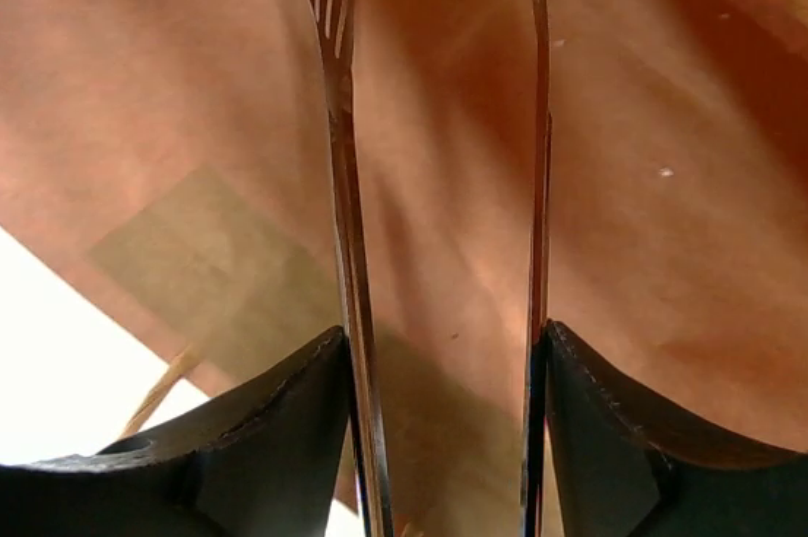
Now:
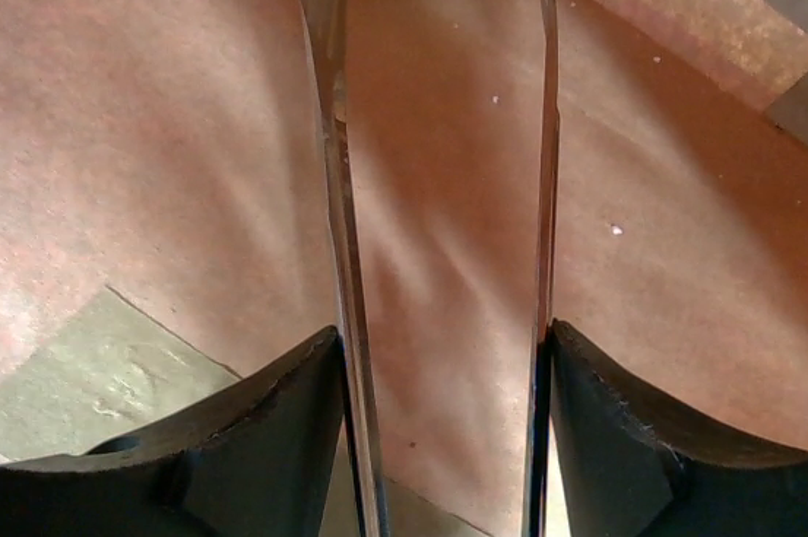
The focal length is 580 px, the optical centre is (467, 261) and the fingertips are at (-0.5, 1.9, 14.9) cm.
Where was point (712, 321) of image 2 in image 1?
[752, 264]
